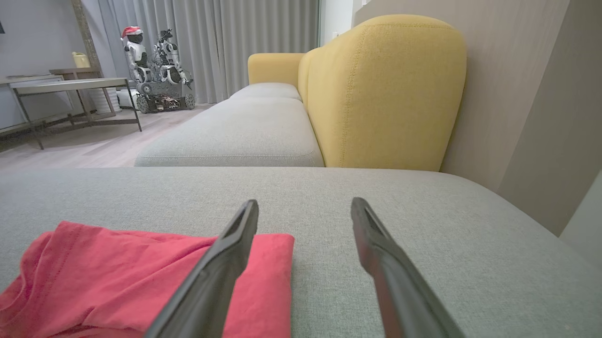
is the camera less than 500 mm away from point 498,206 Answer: Yes
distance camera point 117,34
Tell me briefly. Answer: 3062 mm or so.
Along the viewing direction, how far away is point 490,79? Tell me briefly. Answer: 492 mm or so.
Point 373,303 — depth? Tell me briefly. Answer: About 205 mm from the camera.
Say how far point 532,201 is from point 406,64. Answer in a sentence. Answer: I'd say 415 mm.
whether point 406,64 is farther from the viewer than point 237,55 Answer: No
